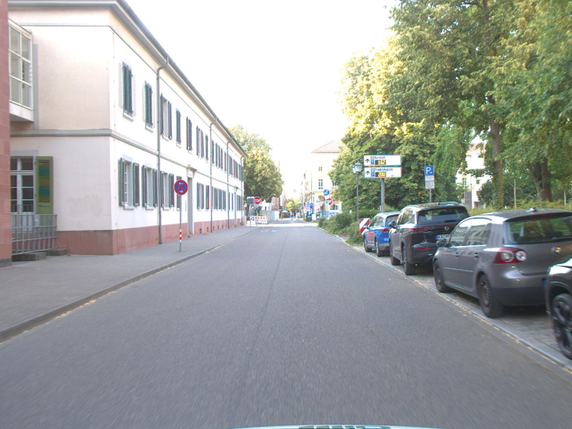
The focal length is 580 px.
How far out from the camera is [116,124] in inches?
818

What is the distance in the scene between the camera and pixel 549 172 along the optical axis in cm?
2916

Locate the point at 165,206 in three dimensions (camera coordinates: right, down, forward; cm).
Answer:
(-597, -40, 2901)

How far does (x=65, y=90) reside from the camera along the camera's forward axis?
20.1 m

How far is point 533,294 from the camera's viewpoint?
779 centimetres

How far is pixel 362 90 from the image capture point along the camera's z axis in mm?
60220

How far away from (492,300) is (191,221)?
1142 inches

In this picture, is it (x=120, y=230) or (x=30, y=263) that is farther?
(x=120, y=230)

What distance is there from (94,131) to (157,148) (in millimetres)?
6712

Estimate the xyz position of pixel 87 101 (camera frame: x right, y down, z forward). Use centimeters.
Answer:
(-680, -370, 2009)

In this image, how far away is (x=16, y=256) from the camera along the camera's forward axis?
1718 cm

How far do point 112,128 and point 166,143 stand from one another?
8299mm

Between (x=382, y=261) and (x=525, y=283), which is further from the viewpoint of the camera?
(x=382, y=261)

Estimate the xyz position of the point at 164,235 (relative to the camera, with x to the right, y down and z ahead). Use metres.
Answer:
(-5.78, 0.96, 27.84)

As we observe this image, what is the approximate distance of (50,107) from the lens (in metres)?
20.1

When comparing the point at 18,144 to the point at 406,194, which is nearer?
the point at 18,144

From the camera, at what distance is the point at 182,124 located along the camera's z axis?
32932mm

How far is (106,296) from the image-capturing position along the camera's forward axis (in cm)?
1112

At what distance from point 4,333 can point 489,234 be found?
267 inches

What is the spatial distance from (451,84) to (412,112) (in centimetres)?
400

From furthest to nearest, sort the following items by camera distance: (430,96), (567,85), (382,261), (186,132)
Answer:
1. (186,132)
2. (430,96)
3. (382,261)
4. (567,85)

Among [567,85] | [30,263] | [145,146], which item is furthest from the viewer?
[145,146]

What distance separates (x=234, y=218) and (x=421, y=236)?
4766cm
